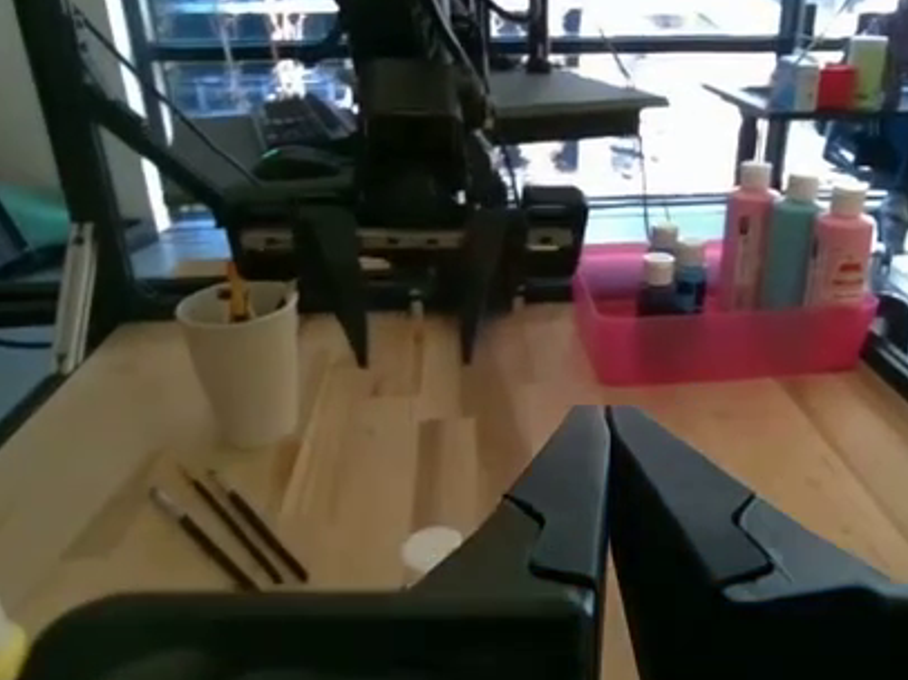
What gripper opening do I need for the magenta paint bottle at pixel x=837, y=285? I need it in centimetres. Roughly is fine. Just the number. 4
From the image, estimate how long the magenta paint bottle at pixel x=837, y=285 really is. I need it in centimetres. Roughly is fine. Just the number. 10
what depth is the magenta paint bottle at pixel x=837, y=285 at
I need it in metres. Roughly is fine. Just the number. 0.62
